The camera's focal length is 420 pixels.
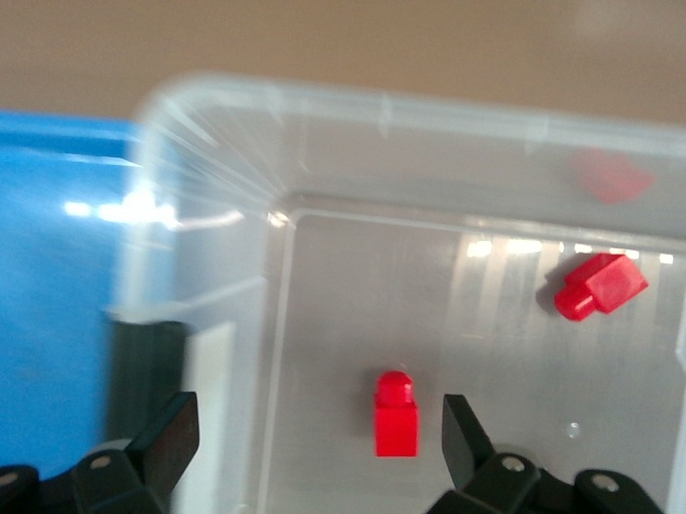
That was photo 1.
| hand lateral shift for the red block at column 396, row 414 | 4.6 cm right. |
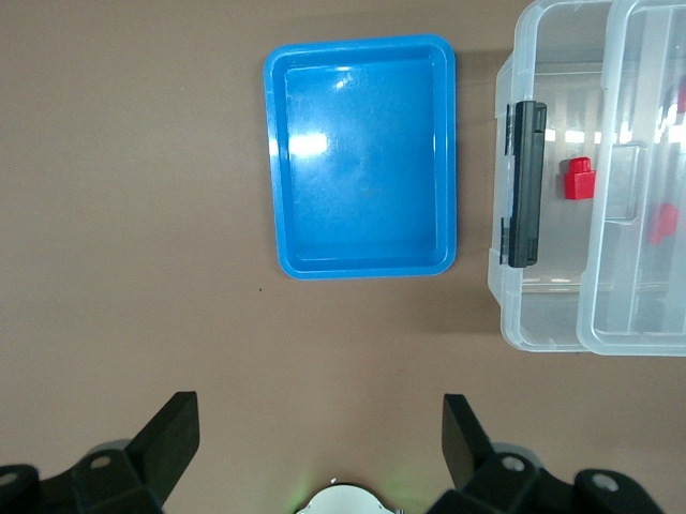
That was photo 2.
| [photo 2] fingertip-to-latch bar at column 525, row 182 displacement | 20.2 cm right; 12.2 cm up; 29.4 cm forward. |
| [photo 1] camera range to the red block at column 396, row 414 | 30.3 cm. |
